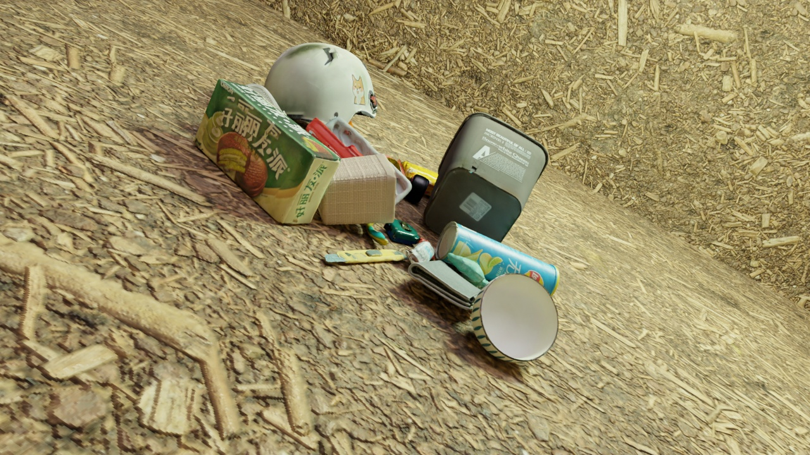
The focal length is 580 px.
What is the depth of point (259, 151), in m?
0.832
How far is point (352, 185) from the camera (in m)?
0.856
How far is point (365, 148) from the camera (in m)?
0.986
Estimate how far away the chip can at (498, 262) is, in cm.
99.5
